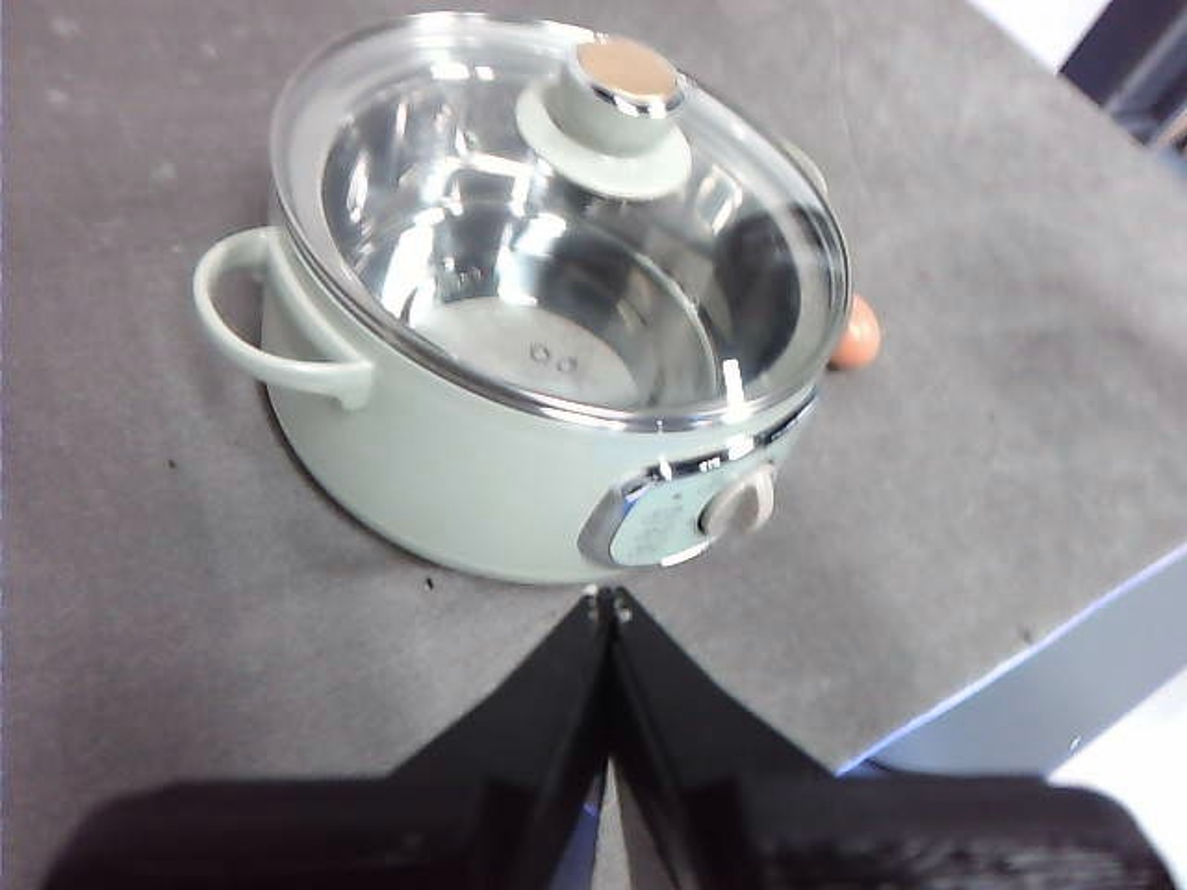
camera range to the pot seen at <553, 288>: 46.9 cm
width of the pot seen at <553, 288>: 21.5 cm
